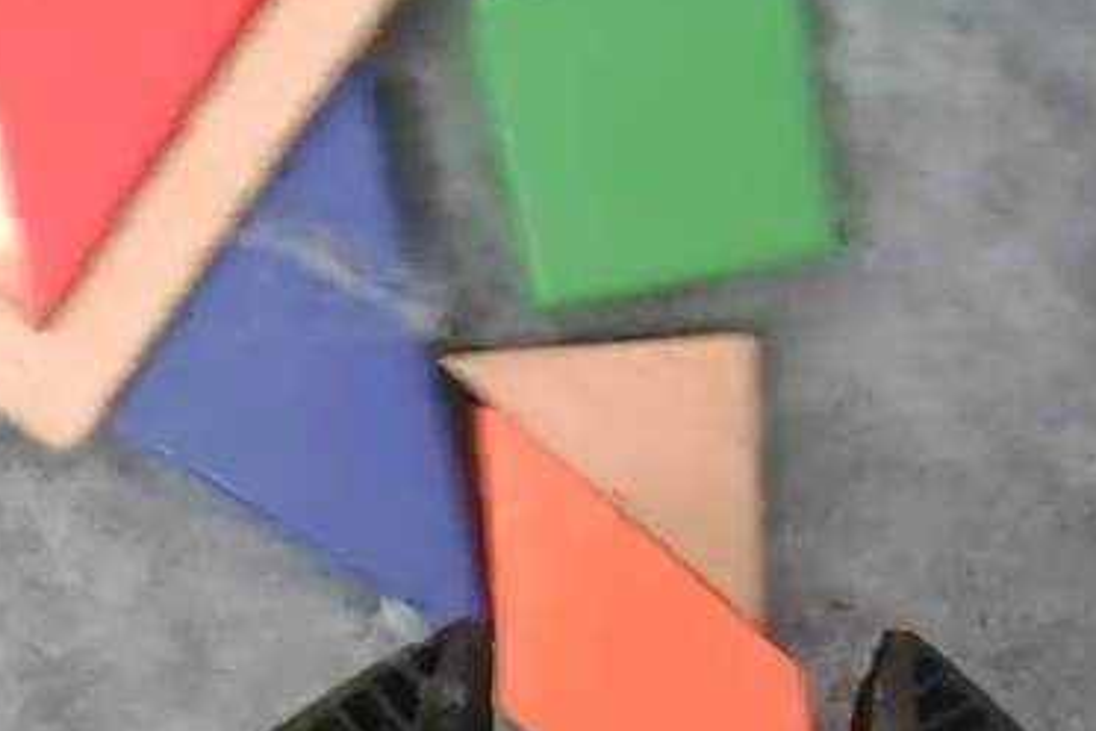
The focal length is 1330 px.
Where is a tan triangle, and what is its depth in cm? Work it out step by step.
Pixel: (646, 452)
Opposite edges: (604, 493), (735, 333)
Apparent span = √((735 - 604)² + (493 - 333)²) = 207 px
Actual span ≈ 2.3 cm
Depth = focal length × actual span / apparent span = 1330 × 2.3 / 207 = 14.8 cm
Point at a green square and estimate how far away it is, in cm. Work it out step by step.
Pixel: (655, 113)
Opposite edges: (502, 154), (817, 92)
Apparent span = √((817 - 502)² + (154 - 92)²) = 321 px
Actual span ≈ 3.5 cm
Depth = focal length × actual span / apparent span = 1330 × 3.5 / 321 = 14.5 cm
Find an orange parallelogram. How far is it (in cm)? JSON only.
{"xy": [655, 676], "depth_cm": 15.5}
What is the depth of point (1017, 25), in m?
0.158
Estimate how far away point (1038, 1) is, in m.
0.158
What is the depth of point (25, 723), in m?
0.157
